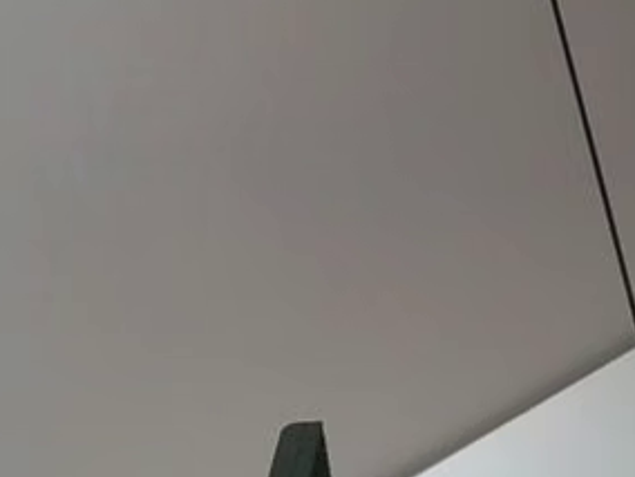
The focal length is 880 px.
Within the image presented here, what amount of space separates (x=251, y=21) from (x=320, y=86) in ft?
0.171

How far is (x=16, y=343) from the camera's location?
0.483 metres

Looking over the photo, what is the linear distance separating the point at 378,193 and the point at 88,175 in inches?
6.23

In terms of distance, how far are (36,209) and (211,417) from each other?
15.1 centimetres

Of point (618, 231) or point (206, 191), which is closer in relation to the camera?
point (206, 191)

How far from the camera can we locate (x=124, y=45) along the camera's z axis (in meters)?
0.456

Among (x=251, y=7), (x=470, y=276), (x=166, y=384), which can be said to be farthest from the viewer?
(x=470, y=276)

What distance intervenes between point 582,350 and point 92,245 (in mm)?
321

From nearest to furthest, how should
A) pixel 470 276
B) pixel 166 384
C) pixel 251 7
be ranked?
pixel 251 7 < pixel 166 384 < pixel 470 276

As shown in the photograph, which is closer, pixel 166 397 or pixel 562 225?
pixel 166 397

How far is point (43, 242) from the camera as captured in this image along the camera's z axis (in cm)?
47.2

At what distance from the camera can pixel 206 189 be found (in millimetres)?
488

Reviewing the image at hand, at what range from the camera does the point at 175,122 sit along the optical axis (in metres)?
0.474

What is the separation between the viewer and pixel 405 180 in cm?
52.0

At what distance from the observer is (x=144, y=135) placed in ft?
1.546

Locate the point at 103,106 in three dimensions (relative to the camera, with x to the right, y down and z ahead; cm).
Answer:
(-10.6, -6.7, 46.2)

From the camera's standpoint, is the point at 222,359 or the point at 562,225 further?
the point at 562,225

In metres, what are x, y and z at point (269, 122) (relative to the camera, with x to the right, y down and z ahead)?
(-0.025, -0.064, 0.487)

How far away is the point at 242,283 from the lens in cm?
50.8

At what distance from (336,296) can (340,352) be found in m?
0.035

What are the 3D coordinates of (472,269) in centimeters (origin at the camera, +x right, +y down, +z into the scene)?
(9.7, 1.9, 54.9)

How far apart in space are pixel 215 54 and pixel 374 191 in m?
0.120

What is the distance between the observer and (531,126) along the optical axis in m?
0.534
